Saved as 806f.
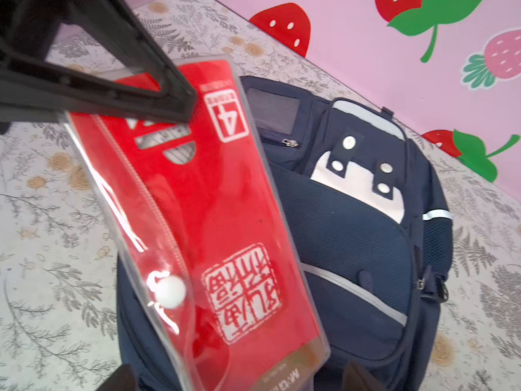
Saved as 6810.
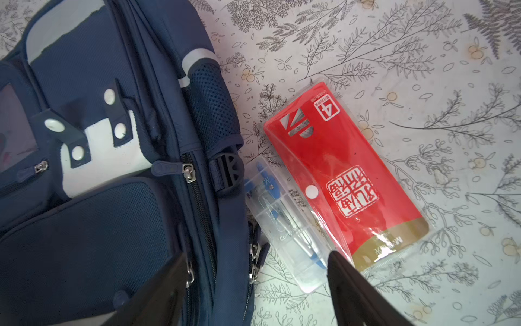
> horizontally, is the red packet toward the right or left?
right
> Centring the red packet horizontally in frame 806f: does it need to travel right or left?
right
